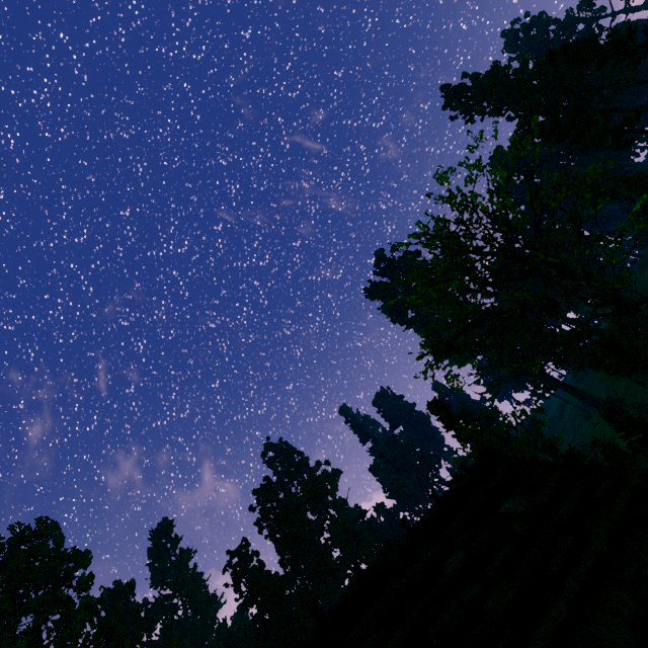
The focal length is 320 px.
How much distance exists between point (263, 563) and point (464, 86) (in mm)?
100116

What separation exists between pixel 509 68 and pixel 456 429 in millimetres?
61821

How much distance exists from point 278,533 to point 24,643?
3763 cm

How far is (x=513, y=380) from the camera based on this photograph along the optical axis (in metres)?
69.7

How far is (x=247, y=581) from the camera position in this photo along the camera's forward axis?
57438 mm

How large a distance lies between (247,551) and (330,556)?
15.7 m

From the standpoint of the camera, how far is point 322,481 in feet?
221

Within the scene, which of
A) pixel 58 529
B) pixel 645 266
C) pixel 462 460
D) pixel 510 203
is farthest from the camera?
pixel 645 266

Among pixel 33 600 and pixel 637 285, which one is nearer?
pixel 33 600

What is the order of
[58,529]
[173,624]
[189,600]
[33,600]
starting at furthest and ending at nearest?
[189,600] > [173,624] > [58,529] > [33,600]

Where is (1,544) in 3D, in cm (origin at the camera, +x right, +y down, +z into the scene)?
(-4830, 3299, 4853)

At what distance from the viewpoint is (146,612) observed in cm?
7650

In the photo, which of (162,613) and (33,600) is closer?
(33,600)

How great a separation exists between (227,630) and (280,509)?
29708 mm

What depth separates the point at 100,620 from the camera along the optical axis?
138 ft

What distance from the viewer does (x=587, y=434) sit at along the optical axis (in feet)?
218

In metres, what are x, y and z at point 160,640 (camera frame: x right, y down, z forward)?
(-35.42, 68.54, 70.19)

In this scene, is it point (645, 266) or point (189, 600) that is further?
point (189, 600)

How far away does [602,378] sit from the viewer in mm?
72625

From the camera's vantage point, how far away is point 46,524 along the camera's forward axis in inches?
2138

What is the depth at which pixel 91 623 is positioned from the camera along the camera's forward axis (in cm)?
4175

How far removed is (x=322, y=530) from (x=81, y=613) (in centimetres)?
3569

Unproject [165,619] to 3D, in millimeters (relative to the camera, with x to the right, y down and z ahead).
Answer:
(-37322, 69516, 76312)
